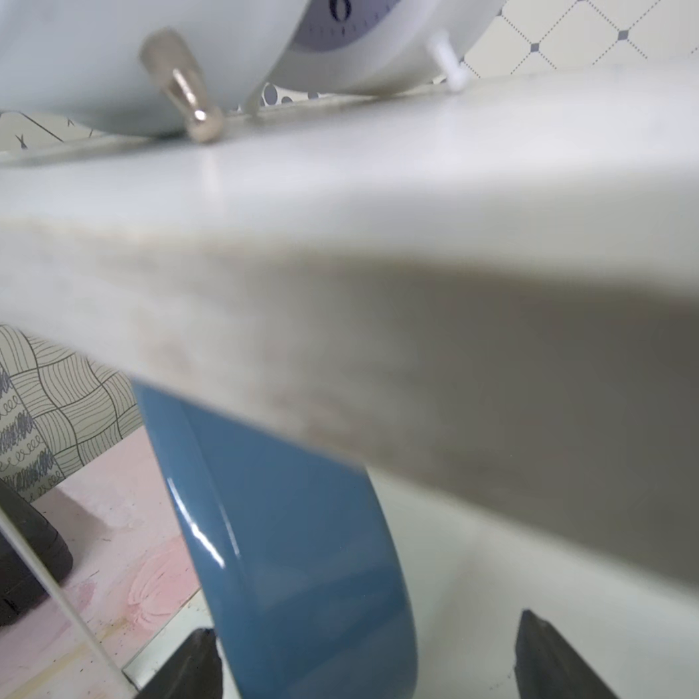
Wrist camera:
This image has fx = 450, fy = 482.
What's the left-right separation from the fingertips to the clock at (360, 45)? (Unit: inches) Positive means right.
-0.1
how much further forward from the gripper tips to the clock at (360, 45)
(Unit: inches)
2.6
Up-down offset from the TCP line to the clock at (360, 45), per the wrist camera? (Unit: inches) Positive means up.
4.3
